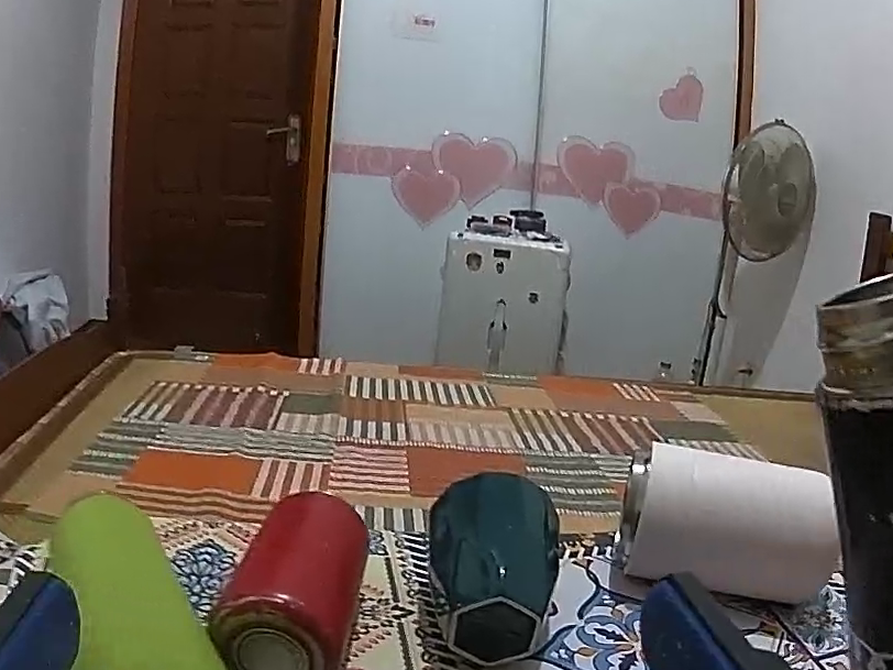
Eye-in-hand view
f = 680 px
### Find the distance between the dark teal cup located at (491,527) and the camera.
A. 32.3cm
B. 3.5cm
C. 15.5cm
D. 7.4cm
A

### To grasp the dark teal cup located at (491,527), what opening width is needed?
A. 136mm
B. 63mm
B

